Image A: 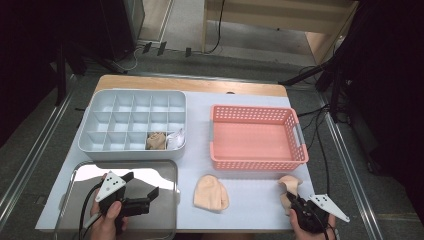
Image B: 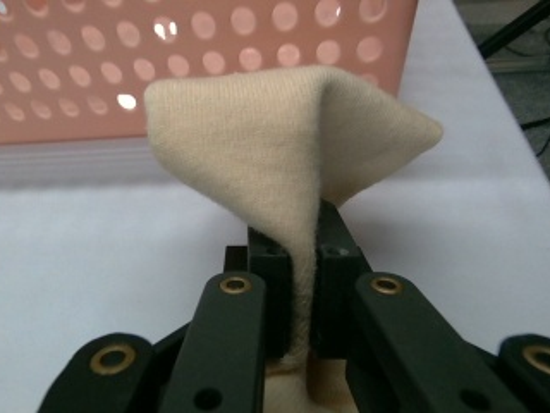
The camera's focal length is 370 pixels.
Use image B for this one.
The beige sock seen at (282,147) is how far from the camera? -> 0.077m
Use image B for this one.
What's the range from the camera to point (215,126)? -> 0.077m
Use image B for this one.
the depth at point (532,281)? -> 0.119m
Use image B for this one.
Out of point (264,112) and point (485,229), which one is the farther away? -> point (485,229)
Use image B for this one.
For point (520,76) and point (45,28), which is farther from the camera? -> point (520,76)
